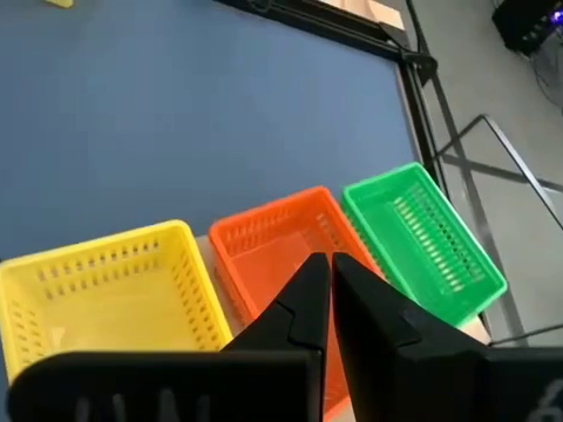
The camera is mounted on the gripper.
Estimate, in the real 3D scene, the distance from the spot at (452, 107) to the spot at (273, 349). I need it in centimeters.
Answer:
241.5
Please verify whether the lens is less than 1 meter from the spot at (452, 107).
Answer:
No
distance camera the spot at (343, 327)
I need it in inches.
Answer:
3.5
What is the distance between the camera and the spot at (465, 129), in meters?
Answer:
2.068
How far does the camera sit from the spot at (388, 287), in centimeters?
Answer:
8.1
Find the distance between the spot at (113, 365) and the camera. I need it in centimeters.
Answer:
3.5
